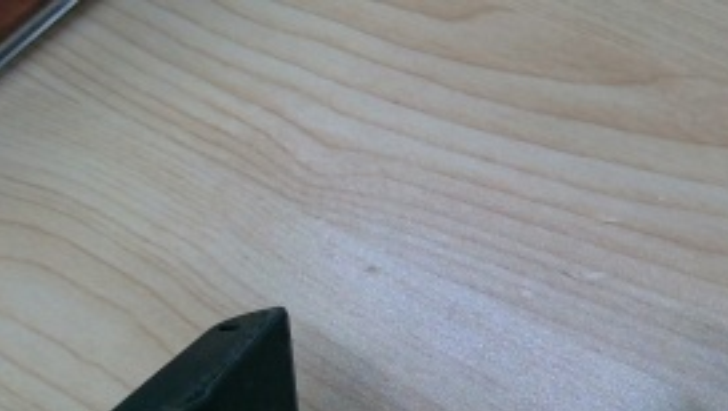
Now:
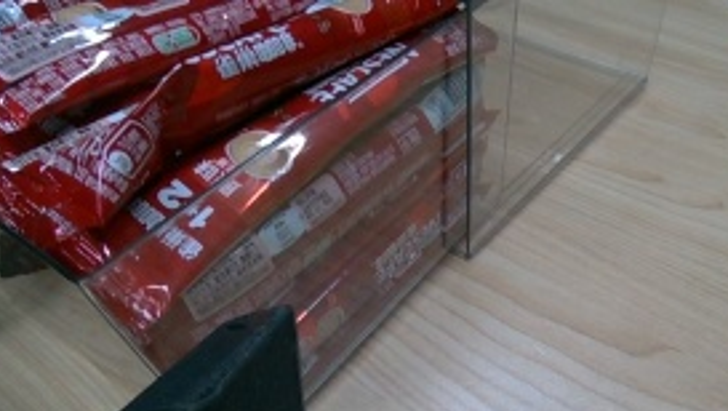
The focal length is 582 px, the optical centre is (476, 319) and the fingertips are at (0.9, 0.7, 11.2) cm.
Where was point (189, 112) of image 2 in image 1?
out of view
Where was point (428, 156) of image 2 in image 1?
out of view
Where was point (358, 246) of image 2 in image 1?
out of view
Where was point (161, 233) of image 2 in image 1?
out of view
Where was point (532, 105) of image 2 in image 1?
out of view
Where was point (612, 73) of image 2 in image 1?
out of view
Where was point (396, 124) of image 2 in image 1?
out of view
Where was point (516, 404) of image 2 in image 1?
[273, 89]
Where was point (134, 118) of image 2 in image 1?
out of view
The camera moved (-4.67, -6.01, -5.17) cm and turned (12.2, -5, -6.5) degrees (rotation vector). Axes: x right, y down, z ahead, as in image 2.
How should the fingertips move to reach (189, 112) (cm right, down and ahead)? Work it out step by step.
Same point in image 1: out of view, so can't triangulate
Depth ≈ 14.0 cm
Right of the camera = (x − centre x) × depth ÷ focal length = (189 − 476) × 14.0 ÷ 582 = -6.9 cm
Down from the camera = (y − centre y) × depth ÷ focal length = (112 − 319) × 14.0 ÷ 582 = -5.0 cm
Offset = (right, down, depth) − fingertips = (-6.9, -5.0, 14.0) − (0.9, 0.7, 11.2) = (-7.8, -5.7, 2.8) cm
Would the fingertips close on that exact spot? no
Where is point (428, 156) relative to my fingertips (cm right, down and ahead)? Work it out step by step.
Same point in image 1: out of view, so can't triangulate
Depth ≈ 19.8 cm
Right of the camera = (x − centre x) × depth ÷ focal length = (428 − 476) × 19.8 ÷ 582 = -1.6 cm
Down from the camera = (y − centre y) × depth ÷ focal length = (156 − 319) × 19.8 ÷ 582 = -5.5 cm
Offset = (right, down, depth) − fingertips = (-1.6, -5.5, 19.8) − (0.9, 0.7, 11.2) = (-2.5, -6.2, 8.6) cm
Would the fingertips close on that exact spot? no
